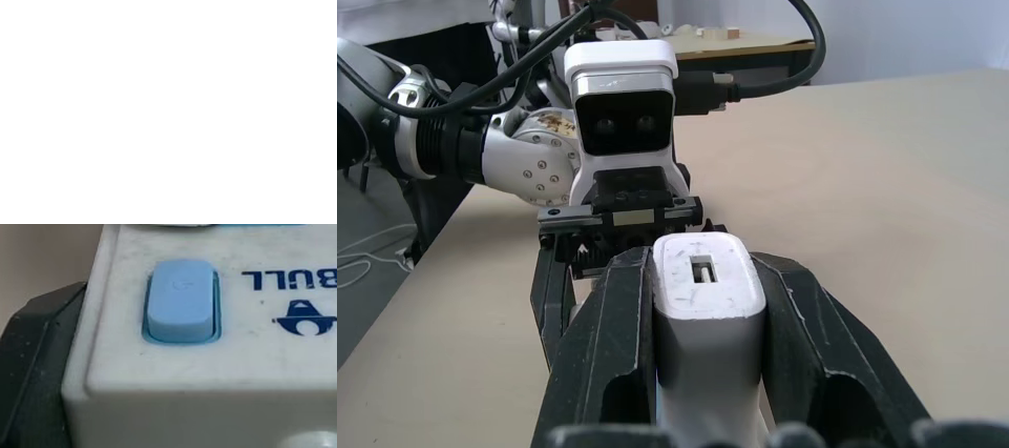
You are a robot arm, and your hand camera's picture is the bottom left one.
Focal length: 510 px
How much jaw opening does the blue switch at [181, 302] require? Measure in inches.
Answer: 0.5 in.
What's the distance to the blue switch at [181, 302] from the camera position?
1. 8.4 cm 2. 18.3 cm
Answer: 1. 8.4 cm
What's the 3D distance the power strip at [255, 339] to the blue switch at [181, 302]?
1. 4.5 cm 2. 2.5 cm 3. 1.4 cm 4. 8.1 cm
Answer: 3. 1.4 cm
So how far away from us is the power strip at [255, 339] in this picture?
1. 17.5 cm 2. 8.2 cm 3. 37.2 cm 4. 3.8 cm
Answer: 2. 8.2 cm
